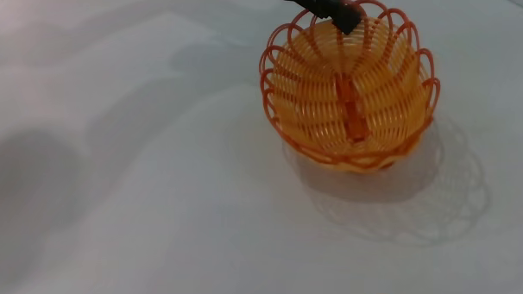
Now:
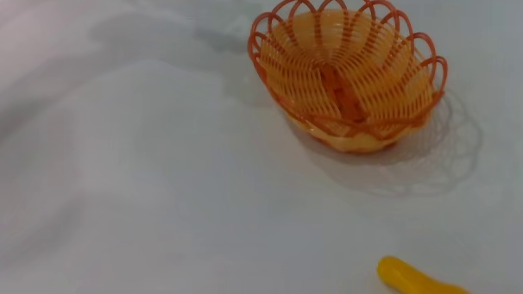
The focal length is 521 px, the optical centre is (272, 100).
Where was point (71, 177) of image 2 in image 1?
[78, 200]
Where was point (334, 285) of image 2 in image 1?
out of view
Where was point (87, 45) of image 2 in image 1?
[98, 71]
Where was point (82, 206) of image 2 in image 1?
[88, 229]
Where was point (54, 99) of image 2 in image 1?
[64, 122]
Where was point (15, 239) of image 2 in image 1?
[20, 257]
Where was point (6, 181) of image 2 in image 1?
[14, 200]
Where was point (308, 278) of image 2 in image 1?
out of view
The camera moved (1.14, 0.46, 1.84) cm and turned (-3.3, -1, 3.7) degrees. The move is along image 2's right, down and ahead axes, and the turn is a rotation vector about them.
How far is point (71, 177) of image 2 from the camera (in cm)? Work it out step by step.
Same point in image 1: (78, 200)
Lens distortion: small
With the camera's turn undone = (78, 200) rotated by (3.3, 1, -3.7) degrees = (96, 180)
Parallax in x = 96 - 71 = 25 px
Pixels from centre = 96 - 272 = -176 px
Depth = (focal length * move right - pixels from centre * move ahead) / parallax = (521 * 1.14 - (-176) * 1.84) / 25 = (593.94 - (-323.84)) / 25 = 917.78 / 25 = 36.7 cm
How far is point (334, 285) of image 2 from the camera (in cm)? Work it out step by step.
Same point in image 1: out of view, so can't triangulate
Depth ~ 28.0 cm
